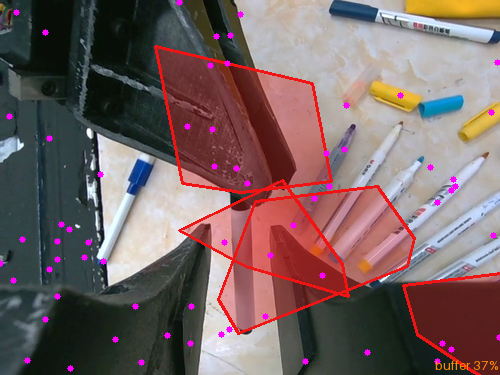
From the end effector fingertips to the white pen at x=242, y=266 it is 16 millimetres.
